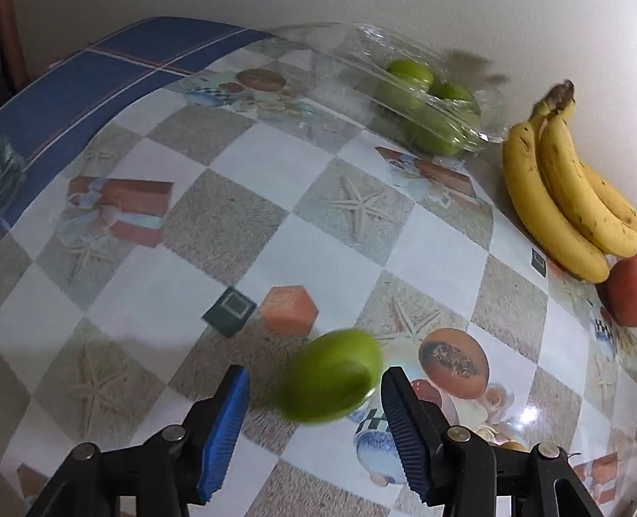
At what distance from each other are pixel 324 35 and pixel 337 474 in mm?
356

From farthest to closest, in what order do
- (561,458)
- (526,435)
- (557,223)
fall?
(557,223) > (526,435) > (561,458)

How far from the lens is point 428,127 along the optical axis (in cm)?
23.9

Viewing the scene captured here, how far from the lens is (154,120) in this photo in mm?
219

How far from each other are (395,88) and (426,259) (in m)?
0.14

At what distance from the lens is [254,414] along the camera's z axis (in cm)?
14.0

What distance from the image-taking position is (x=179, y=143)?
0.21 metres

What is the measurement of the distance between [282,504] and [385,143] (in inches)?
10.52

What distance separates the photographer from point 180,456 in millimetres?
67

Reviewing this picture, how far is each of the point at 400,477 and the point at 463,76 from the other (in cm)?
37.7

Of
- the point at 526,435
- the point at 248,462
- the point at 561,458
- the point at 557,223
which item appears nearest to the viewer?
the point at 561,458

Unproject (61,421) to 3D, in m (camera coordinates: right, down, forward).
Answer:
(-0.139, 0.083, 0.112)

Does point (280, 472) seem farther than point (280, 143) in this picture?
No

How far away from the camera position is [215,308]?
0.532 ft

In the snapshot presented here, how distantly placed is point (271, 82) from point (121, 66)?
0.20m

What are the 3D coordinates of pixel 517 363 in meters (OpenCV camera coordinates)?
(0.137, 0.068, 0.177)

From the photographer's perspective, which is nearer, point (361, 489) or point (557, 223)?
point (361, 489)

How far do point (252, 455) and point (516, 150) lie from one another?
29.5 centimetres

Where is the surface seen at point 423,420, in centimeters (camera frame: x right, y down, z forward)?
(3.2, 4.8, 8.3)

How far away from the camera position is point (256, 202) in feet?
0.65

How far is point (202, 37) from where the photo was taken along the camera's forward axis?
12.88 inches

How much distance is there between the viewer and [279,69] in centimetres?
29.5
